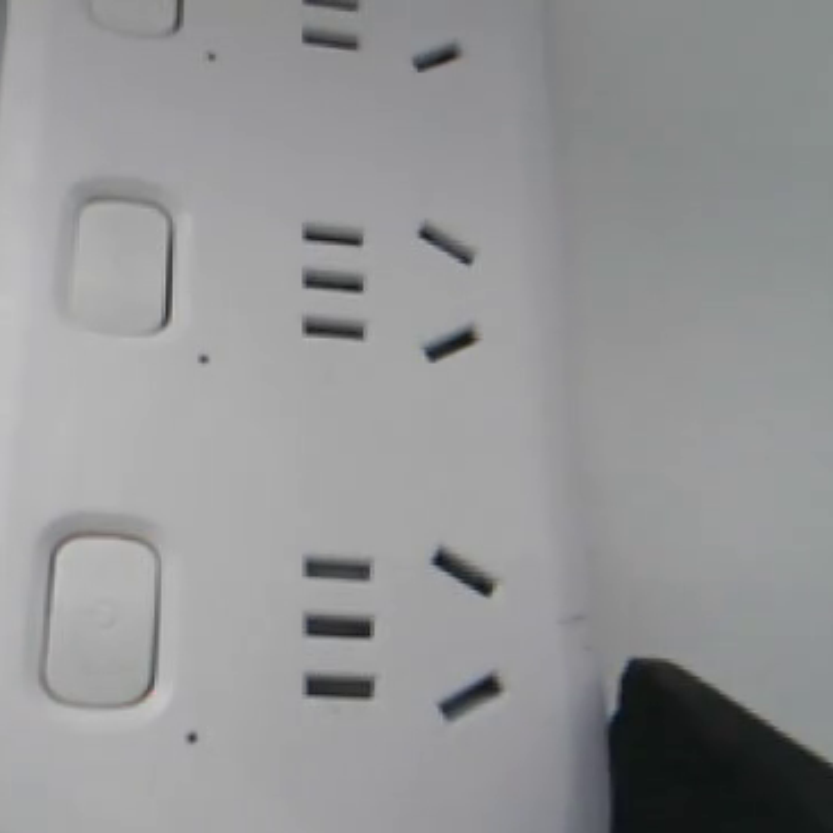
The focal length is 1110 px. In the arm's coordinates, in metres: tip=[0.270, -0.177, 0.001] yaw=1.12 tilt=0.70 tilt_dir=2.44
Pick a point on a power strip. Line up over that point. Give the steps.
Power strip: pixel (266, 772)
Where the gripper would land: (277, 791)
Offset right in the picture ≈ -0.003 m
Offset up in the picture ≈ 0.002 m
Picture right, in the arm's axes = (cos(yaw), sin(yaw)) = (cos(1.12), sin(1.12)) = (0.436, 0.900)
Picture up, in the arm's axes = (-sin(yaw), cos(yaw)) = (-0.900, 0.436)
Move = offset right × picture right + offset up × picture up = -0.003 × (0.436, 0.900) + 0.002 × (-0.900, 0.436) = (-0.003, -0.002) m
Target = tip + move = (0.270, -0.177) + (-0.003, -0.002) = (0.267, -0.179) m
Distance to move = √((-0.003)² + (-0.002)²) = 0.004 m
Lined up before moving (within 0.02 m)? 0.004 < 0.02, so yes
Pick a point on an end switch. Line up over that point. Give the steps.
End switch: pixel (101, 618)
Where the gripper would land: (277, 791)
Offset right in the picture ≈ -0.020 m
Offset up in the picture ≈ 0.017 m
Picture right, in the arm's axes = (cos(yaw), sin(yaw)) = (cos(1.12), sin(1.12)) = (0.436, 0.900)
Picture up, in the arm's axes = (-sin(yaw), cos(yaw)) = (-0.900, 0.436)
Move = offset right × picture right + offset up × picture up = -0.020 × (0.436, 0.900) + 0.017 × (-0.900, 0.436) = (-0.024, -0.011) m
Target = tip + move = (0.270, -0.177) + (-0.024, -0.011) = (0.246, -0.188) m
Distance to move = √((-0.024)² + (-0.011)²) = 0.026 m
Lined up before moving (within 0.02 m)? 0.026 ≥ 0.02, so no
